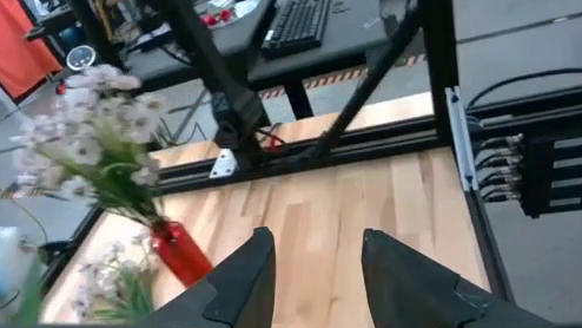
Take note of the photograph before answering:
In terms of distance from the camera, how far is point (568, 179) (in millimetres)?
608

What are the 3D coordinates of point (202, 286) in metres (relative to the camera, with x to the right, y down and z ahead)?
(-0.017, 0.023, 0.071)

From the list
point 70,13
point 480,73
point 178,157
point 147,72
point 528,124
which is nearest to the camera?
point 528,124

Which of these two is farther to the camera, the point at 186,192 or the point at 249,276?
the point at 186,192

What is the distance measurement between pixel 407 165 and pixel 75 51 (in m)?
1.456

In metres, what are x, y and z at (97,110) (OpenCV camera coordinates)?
(-0.205, -0.056, 0.400)

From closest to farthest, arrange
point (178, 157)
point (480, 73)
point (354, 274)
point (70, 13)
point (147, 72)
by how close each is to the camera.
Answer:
point (354, 274)
point (178, 157)
point (147, 72)
point (480, 73)
point (70, 13)

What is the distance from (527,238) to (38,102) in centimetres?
533.0

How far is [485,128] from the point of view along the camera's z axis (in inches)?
23.64

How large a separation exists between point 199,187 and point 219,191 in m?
0.055

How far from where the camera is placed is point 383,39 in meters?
0.893

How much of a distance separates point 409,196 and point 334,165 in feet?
0.520

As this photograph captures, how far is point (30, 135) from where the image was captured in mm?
400

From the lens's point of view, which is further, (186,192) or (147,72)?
(147,72)

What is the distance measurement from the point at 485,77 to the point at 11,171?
391.8 cm

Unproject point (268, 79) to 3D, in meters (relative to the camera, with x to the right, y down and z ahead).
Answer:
(-0.057, -0.206, 0.946)

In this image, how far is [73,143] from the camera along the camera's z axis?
0.412 m

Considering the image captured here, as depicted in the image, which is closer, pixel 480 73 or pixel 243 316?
pixel 243 316

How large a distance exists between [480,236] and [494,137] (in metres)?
0.202

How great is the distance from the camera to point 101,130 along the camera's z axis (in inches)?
15.94

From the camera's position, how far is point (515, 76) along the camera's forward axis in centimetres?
214.4

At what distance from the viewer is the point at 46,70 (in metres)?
5.131

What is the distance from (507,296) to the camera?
0.408 meters
